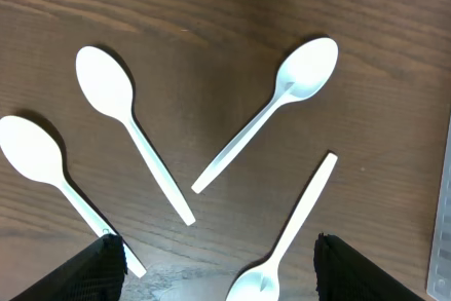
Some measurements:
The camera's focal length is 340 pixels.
What side-to-side motion aligns the claw with the handle at pixel x=157, y=168?
Answer: 4.8 centimeters to the left
How far does the white plastic spoon at pixel x=105, y=83 lie from the point of view of this shot?
Answer: 27.4 centimeters
Looking down from my wrist, is the white plastic spoon at pixel x=105, y=83 off to my left? (Y/N)
Answer: Y
How far must you still advance to be level with the handle at pixel x=157, y=168?
Answer: 16.5 centimeters
